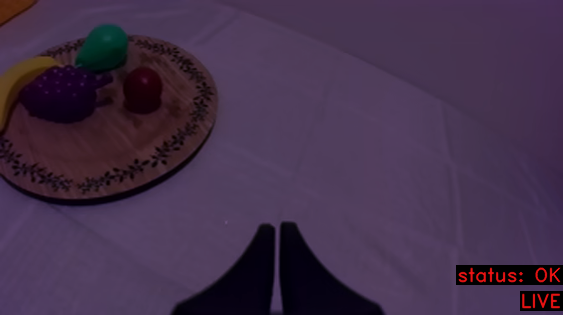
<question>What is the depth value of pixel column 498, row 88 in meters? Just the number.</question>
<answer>0.547</answer>
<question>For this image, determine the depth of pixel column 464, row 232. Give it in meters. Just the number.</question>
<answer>0.362</answer>
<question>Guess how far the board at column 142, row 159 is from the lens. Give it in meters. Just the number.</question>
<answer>0.301</answer>
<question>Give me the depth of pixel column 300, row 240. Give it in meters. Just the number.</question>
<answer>0.094</answer>
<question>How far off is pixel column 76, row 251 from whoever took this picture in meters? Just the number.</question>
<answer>0.226</answer>
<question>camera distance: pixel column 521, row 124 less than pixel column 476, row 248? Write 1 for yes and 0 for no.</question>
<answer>0</answer>
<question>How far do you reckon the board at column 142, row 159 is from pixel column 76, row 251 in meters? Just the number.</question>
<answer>0.113</answer>
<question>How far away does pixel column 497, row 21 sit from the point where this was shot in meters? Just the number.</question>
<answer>0.482</answer>
